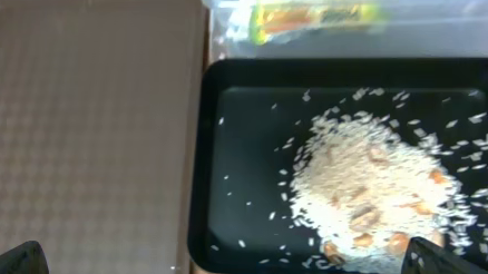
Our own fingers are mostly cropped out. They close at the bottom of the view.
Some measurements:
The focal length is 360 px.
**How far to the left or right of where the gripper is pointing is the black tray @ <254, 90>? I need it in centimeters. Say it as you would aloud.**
Right by three centimetres.

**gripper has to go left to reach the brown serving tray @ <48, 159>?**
Yes.

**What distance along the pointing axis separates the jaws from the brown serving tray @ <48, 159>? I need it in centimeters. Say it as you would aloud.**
Twenty-five centimetres.

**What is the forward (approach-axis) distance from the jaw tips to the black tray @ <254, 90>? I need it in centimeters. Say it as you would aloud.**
Twenty-seven centimetres.

